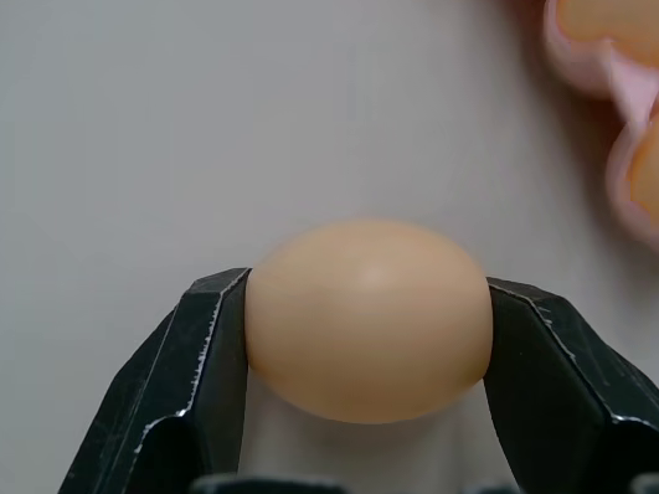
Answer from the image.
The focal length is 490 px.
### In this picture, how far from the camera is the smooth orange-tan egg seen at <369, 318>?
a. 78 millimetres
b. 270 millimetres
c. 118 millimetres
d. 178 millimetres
a.

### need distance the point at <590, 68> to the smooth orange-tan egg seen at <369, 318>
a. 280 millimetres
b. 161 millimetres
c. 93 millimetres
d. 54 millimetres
c.

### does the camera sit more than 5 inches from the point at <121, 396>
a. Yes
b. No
b.

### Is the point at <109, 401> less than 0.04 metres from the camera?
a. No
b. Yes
a.

